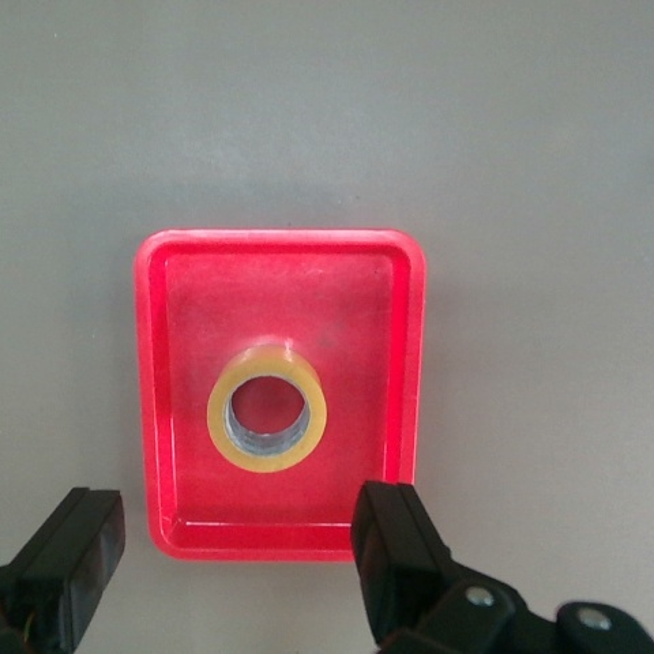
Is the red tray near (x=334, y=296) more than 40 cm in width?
Nope
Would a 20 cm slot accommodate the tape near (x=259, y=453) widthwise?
Yep
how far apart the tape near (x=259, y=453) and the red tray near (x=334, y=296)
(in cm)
Around 16.6 cm
